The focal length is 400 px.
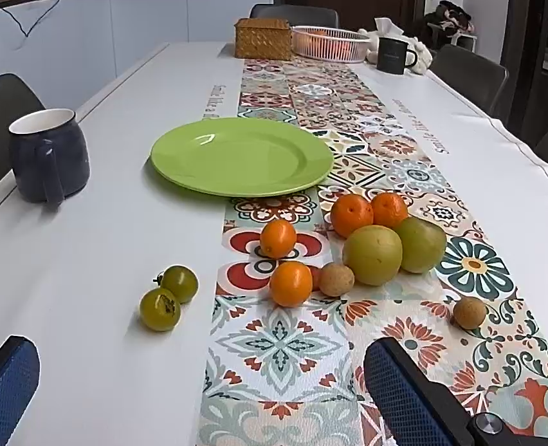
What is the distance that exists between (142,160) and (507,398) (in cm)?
47.2

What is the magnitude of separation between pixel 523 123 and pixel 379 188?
1.952 metres

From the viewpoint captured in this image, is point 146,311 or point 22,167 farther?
point 22,167

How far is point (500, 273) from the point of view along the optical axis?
0.352m

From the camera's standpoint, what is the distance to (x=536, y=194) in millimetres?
512

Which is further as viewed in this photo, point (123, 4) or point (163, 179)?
point (123, 4)

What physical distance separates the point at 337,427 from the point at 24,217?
0.363 meters

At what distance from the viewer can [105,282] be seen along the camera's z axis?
0.979 ft

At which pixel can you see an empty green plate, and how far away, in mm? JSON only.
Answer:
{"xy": [242, 157], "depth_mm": 494}

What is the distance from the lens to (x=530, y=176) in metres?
0.569

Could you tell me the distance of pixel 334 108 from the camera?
711 millimetres

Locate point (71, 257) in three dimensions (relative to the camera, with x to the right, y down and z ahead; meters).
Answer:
(-0.179, 0.031, 0.318)

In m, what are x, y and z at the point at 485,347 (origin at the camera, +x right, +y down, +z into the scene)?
(0.174, 0.096, 0.274)

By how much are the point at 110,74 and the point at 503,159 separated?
1939mm

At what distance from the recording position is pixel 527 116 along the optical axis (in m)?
1.819

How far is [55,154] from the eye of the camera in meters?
0.359

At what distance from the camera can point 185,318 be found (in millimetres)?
279

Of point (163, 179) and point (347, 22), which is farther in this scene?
point (347, 22)
